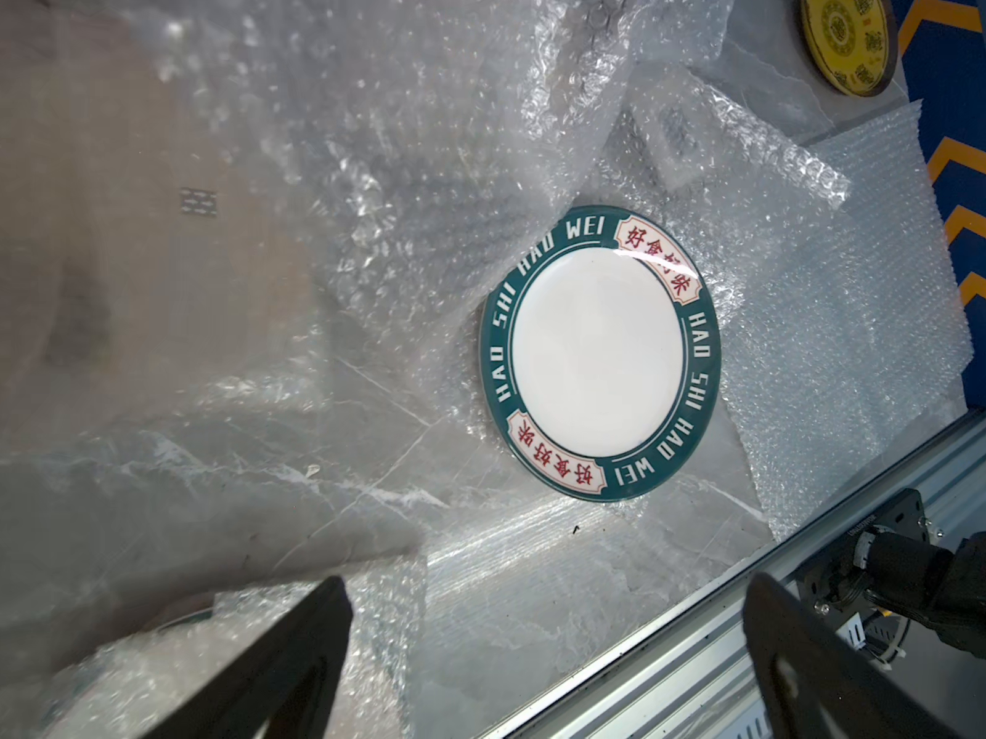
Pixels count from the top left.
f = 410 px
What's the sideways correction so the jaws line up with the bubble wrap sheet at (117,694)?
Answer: For the bubble wrap sheet at (117,694): 7.8 in to the left.
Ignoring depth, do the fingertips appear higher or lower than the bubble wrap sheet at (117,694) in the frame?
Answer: The fingertips are higher in the frame.
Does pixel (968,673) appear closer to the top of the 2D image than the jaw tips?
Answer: No.
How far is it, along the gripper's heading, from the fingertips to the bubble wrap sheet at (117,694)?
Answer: I'd say 1.6 in.
